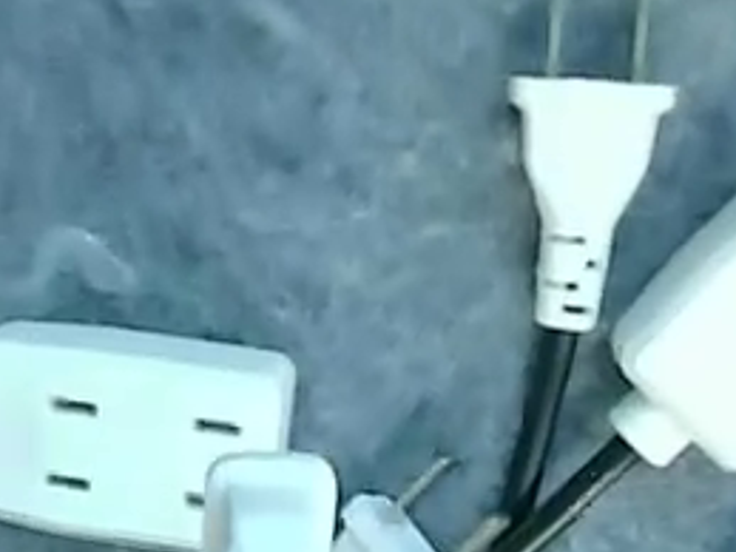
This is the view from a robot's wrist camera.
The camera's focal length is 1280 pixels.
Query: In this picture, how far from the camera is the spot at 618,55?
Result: 202 mm.
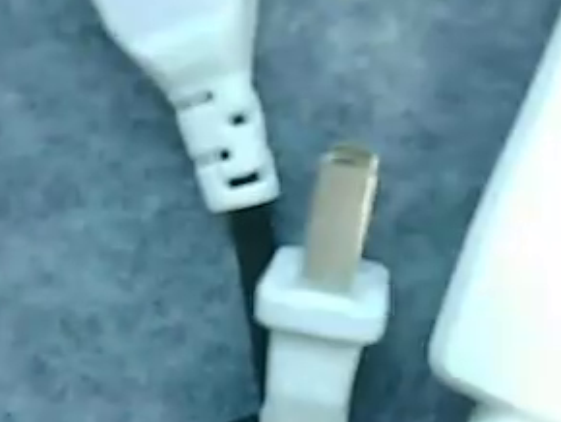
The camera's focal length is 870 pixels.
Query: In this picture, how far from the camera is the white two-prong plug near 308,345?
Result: 112 mm.
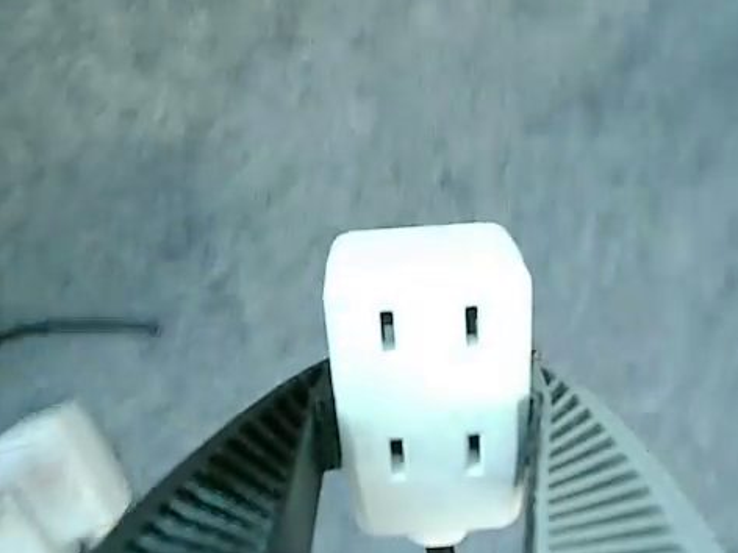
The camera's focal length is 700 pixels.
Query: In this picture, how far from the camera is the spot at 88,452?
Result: 276 mm.
